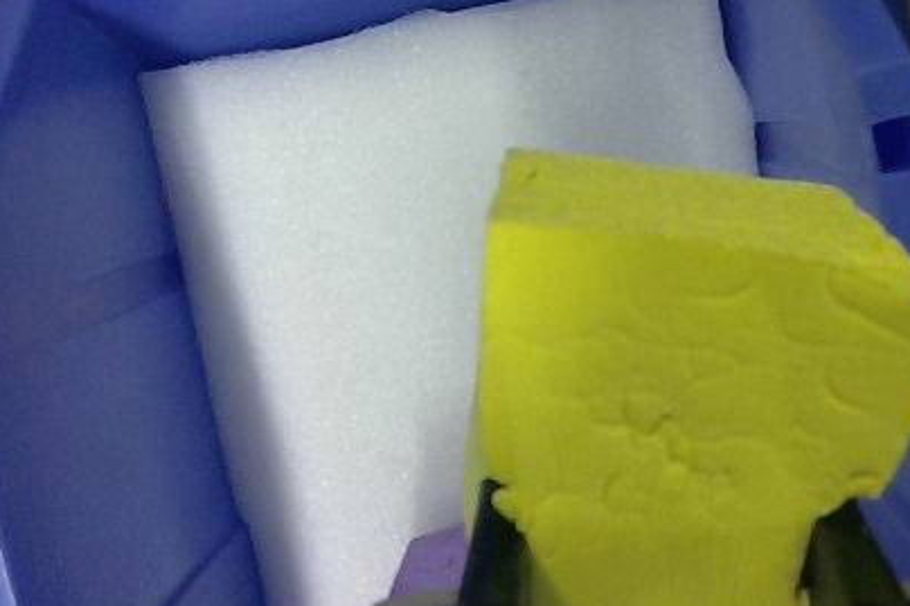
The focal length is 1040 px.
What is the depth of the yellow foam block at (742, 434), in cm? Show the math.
Real size: about 5.6 cm
Edge pixels: (475, 413), (906, 448)
Apparent size = sqrt((906 - 475)^2 + (448 - 413)^2) = 432 px
Distance = focal length * real size / apparent size = 1040 * 5.6 / 432 = 13.5 cm
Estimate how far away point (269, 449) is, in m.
0.313
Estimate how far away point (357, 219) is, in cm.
31.0
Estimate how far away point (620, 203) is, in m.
0.137
